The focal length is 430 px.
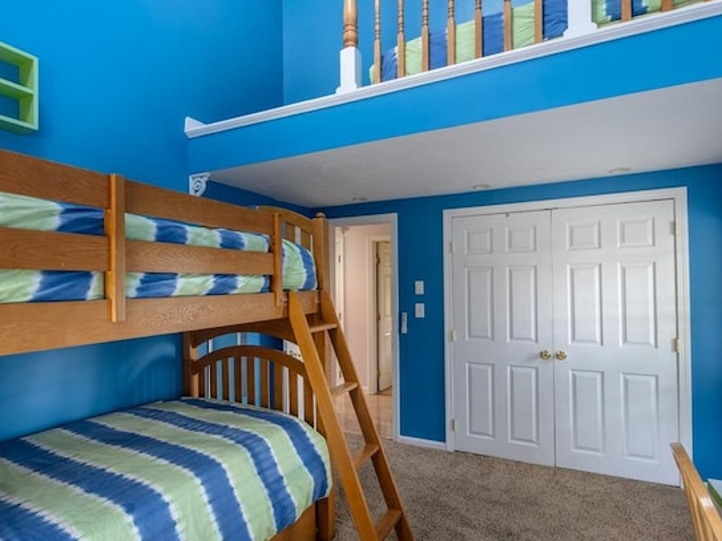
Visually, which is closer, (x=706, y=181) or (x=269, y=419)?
(x=269, y=419)

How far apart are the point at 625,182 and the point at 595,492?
6.71 ft

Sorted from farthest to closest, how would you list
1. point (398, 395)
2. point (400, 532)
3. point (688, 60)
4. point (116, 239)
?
point (398, 395)
point (400, 532)
point (688, 60)
point (116, 239)

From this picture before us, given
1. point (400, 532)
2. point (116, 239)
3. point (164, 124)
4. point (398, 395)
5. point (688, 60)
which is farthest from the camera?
point (398, 395)

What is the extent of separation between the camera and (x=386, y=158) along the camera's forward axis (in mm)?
2470

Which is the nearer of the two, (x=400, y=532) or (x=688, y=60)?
(x=688, y=60)

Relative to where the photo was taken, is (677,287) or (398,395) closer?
(677,287)

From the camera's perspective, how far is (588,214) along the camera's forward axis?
3040 mm

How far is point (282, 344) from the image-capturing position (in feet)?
11.9

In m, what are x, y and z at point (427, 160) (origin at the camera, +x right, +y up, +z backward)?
(0.39, 0.65, -2.51)

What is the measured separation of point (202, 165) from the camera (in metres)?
2.72

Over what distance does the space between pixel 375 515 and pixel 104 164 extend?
2.49 metres

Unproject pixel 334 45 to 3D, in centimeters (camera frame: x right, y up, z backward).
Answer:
(-22, 183, -350)

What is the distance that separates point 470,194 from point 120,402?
2.78m

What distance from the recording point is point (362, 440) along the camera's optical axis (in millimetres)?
3618

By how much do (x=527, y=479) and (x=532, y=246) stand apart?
1.64 m

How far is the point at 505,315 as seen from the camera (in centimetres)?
329

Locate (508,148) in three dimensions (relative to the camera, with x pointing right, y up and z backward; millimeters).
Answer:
(791, 657, -2309)

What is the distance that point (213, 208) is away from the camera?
5.35ft

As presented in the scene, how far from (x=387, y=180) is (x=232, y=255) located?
5.27 ft

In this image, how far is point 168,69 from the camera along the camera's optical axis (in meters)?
2.70

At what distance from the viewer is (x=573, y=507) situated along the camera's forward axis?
8.47ft

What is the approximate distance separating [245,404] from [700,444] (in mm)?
2860
